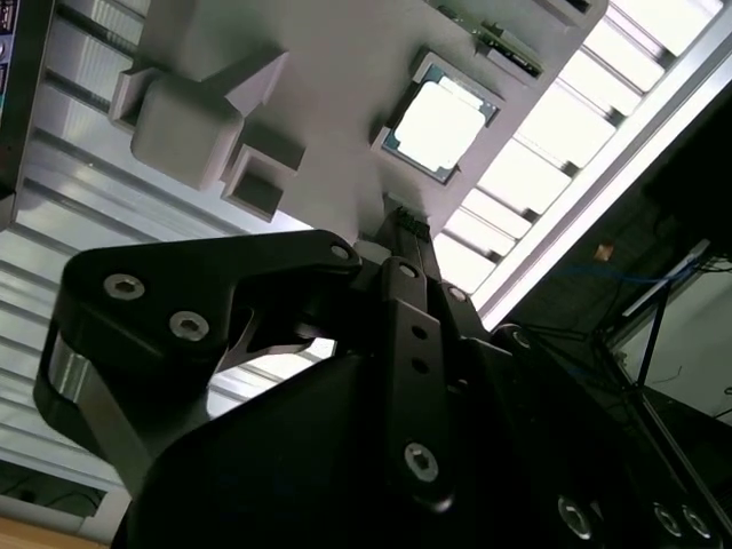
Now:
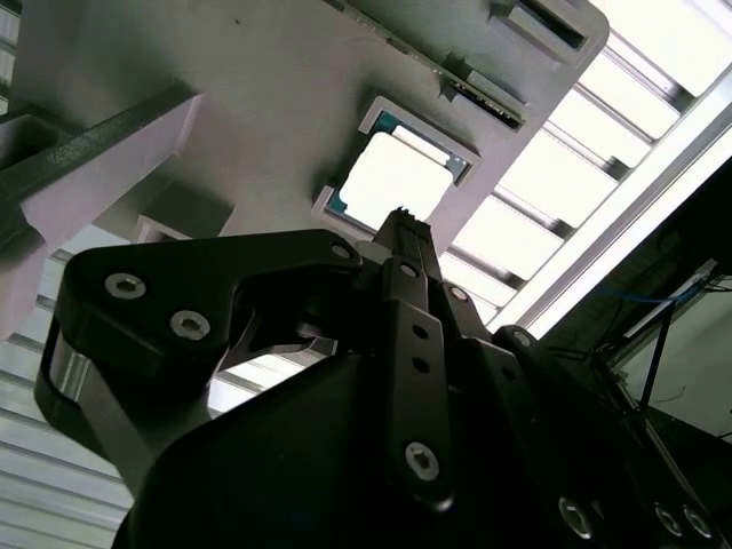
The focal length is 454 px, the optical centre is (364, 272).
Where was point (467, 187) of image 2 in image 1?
[495, 128]
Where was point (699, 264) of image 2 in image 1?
[693, 245]
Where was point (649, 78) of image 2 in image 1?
[639, 42]
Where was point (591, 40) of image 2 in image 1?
[595, 7]
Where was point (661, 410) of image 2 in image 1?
[658, 390]
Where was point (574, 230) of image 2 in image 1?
[580, 170]
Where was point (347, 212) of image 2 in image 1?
[399, 149]
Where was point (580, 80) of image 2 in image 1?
[585, 41]
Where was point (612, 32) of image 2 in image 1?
[610, 4]
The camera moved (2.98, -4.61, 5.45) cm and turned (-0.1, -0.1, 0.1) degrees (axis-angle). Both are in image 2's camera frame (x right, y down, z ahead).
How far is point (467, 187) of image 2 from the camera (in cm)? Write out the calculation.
Same point in image 1: (495, 128)
Lens distortion: small
Without the rotation = (495, 128) rotated by (0.1, 0.1, -0.1) degrees = (496, 127)
Disparity in y = 127 - 187 = -60 px
Pixels from centre = 127 - 272 = -145 px
Depth = (focal length · move down - pixels from centre · move ahead) / disparity = (454 · (-4.61) - (-145) · 5.45) / (-60) = (-2092.94 - (-790.25)) / (-60) = -1302.69 / (-60) = 21.7 cm
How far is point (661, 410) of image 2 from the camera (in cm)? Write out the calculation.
Same point in image 1: (658, 390)
Lens distortion: small
Without the rotation = (658, 390) rotated by (0.1, 0.1, -0.1) degrees = (659, 389)
Disparity in y = 389 - 410 = -21 px
Pixels from centre = 389 - 272 = 117 px
Depth = (focal length · move down - pixels from centre · move ahead) / disparity = (454 · (-4.61) - 117 · 5.45) / (-21) = (-2092.94 - 637.65) / (-21) = -2730.59 / (-21) = 130.0 cm
